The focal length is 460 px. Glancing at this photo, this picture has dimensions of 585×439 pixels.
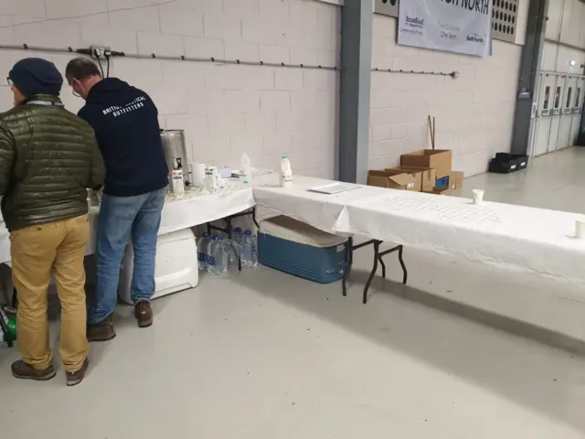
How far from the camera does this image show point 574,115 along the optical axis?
1100 centimetres

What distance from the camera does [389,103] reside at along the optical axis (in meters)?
5.27

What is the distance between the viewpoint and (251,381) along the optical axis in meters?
2.03

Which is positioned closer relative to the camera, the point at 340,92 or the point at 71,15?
the point at 71,15

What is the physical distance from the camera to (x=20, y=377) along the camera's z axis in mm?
2061

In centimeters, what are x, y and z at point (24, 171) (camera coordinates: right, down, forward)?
(-103, -18, 175)

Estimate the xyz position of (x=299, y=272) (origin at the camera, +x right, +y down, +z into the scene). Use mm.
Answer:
(48, 370, 3209)

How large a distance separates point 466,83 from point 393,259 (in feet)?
13.7

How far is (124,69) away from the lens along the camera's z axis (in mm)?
3062

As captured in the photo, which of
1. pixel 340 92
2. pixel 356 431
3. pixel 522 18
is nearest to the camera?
pixel 356 431

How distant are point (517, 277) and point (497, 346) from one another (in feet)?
3.45

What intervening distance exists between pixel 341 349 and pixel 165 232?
4.04ft

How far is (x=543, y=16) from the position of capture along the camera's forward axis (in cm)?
755

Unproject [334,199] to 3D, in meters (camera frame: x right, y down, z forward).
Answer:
(0.24, -0.11, 2.67)

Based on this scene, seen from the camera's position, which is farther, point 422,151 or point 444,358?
point 422,151

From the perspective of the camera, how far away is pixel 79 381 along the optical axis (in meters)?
2.02

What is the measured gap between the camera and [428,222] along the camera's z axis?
2176 mm

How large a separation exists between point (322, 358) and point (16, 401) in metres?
1.33

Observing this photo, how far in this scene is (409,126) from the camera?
5.68 meters

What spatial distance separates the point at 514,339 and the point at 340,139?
285 cm

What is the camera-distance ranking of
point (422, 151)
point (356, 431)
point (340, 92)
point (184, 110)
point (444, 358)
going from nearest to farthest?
point (356, 431) → point (444, 358) → point (184, 110) → point (340, 92) → point (422, 151)

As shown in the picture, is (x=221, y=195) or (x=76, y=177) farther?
(x=221, y=195)

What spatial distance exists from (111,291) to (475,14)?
19.6 feet
